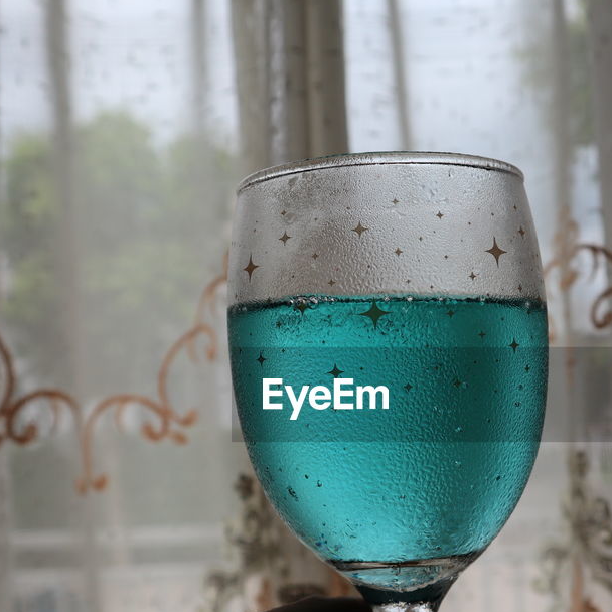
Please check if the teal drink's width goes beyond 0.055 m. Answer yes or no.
yes
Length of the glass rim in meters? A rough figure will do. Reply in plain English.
Around 0.07 m, longest side.
